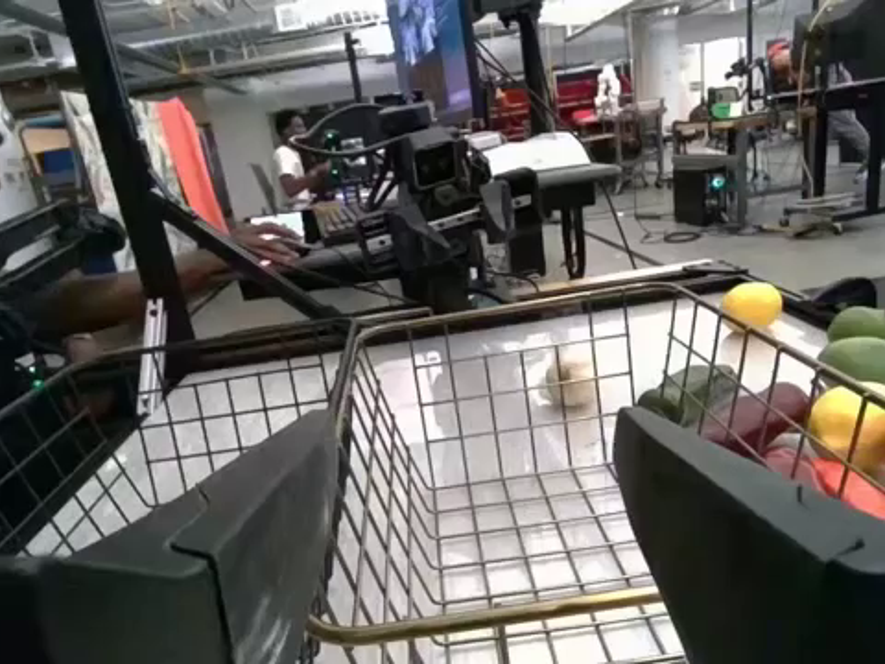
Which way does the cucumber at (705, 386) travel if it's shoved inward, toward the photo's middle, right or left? left
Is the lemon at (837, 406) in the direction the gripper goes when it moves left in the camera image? no
